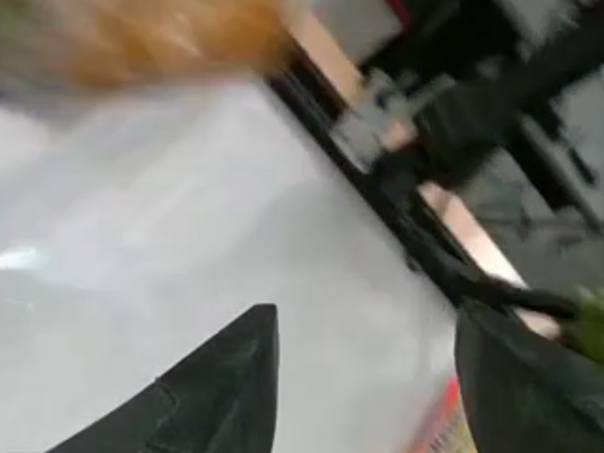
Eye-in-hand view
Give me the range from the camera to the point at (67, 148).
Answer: 42.0 cm
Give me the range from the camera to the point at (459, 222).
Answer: 75.8 cm
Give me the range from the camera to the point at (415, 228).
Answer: 66.5 cm
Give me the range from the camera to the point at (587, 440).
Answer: 6.2 cm
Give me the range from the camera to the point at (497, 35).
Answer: 88.6 cm
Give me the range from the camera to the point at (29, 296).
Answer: 36.1 cm
